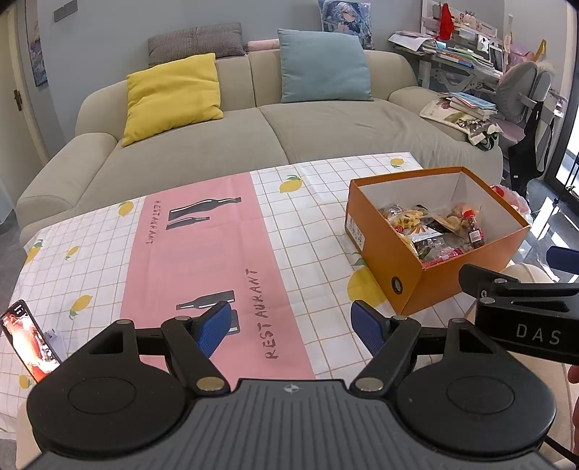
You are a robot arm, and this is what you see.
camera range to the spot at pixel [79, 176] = 77.3 cm
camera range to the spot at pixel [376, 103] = 113.3 cm
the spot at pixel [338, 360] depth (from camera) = 33.9 cm
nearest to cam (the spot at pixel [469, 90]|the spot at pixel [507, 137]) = the spot at pixel [507, 137]
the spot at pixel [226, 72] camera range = 111.0 cm
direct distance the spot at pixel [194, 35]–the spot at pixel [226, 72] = 30.3 cm
